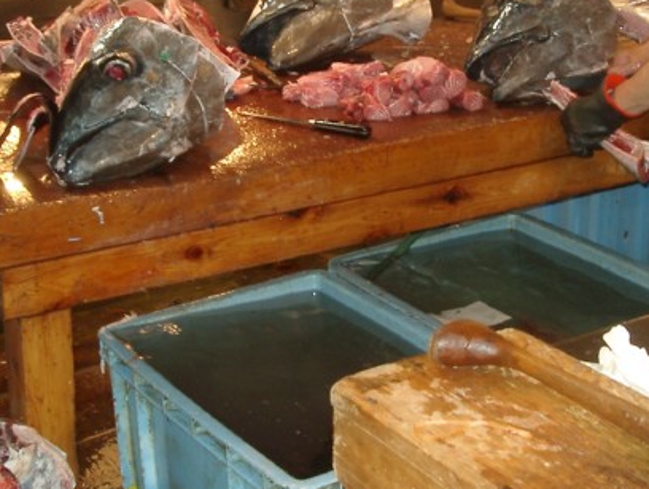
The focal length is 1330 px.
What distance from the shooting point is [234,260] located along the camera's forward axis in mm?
3028

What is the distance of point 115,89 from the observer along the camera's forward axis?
9.29 feet

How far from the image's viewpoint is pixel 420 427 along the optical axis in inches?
65.9

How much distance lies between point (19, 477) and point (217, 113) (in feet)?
3.00

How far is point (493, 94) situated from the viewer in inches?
134

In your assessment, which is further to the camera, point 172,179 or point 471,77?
point 471,77

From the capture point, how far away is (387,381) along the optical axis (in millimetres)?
1802

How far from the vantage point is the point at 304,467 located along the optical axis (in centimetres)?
264

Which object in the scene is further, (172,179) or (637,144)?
(637,144)

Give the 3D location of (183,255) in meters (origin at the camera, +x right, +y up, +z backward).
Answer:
(-0.31, -0.02, -2.94)

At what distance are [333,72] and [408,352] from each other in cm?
86

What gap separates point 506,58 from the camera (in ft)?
11.2

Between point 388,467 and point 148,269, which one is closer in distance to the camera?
point 388,467

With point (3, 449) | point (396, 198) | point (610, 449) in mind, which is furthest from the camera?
point (396, 198)

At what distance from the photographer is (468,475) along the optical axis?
1564mm

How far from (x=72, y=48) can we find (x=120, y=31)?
60 cm

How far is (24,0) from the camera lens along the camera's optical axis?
15.3 feet

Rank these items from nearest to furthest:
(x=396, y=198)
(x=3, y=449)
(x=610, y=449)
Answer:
(x=610, y=449)
(x=3, y=449)
(x=396, y=198)

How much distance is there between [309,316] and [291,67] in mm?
776

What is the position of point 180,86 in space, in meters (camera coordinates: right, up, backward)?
(-0.31, 0.34, -2.88)

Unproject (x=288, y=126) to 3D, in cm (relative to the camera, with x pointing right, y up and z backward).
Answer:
(-9, 29, -324)

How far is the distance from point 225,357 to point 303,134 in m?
0.57

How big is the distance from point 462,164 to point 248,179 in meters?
0.60
